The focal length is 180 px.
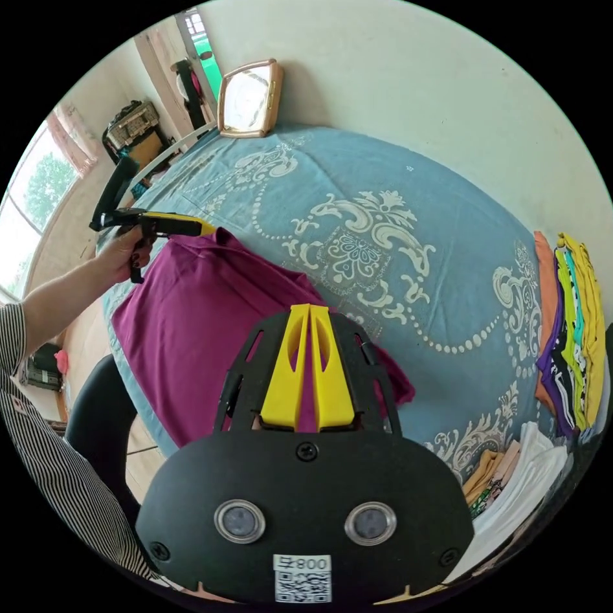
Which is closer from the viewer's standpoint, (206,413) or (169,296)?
(206,413)

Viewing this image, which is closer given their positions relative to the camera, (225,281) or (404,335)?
(404,335)

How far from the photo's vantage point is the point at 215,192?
0.453 m

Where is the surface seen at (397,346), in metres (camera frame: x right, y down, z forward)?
(0.138, 0.060, 0.251)

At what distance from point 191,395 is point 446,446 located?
432 mm

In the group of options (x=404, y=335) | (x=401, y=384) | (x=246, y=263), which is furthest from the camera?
(x=246, y=263)

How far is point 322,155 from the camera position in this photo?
1.446 feet

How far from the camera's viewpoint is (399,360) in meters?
0.243

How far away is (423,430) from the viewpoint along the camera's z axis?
7.74 inches

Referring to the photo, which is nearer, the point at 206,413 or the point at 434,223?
the point at 206,413

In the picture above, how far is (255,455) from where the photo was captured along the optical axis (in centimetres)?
4.2

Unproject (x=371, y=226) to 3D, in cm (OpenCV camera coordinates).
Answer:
(13.1, -16.2, 33.2)

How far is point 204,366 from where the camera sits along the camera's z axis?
27.3 centimetres

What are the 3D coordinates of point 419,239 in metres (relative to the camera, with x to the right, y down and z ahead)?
(0.225, -0.135, 0.308)

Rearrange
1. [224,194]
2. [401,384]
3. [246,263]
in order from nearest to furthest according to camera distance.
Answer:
[401,384] < [246,263] < [224,194]

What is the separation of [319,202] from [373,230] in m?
0.139

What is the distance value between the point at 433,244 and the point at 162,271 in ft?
1.962

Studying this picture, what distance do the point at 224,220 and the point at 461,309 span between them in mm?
546

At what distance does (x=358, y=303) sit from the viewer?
284 mm

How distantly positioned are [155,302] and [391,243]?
0.517 metres

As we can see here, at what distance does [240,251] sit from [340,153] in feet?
1.458

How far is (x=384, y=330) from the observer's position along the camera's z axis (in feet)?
0.861

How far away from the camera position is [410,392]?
209mm
